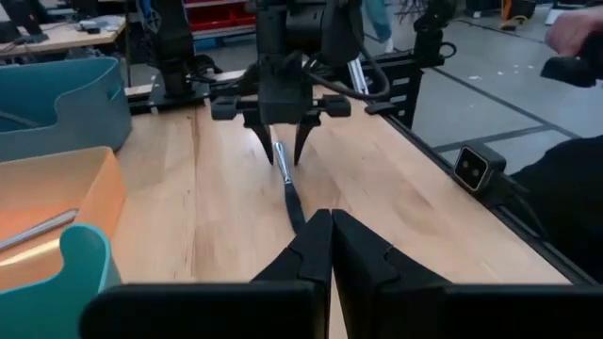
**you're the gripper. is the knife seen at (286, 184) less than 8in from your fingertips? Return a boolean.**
false

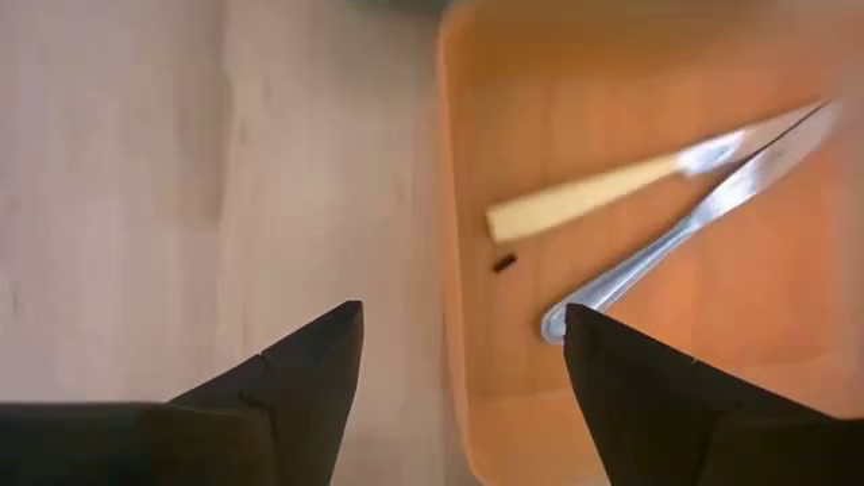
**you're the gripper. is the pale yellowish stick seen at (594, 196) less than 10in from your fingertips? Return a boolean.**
true

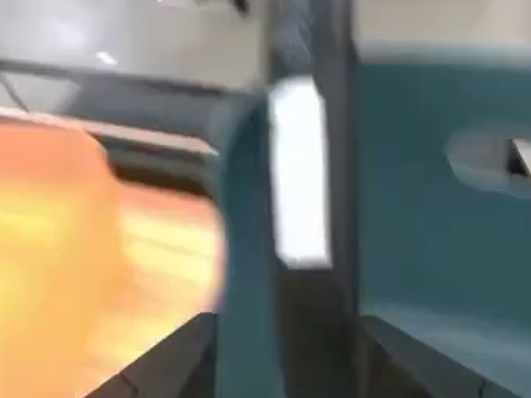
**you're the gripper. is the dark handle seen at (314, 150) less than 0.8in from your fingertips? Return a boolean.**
false

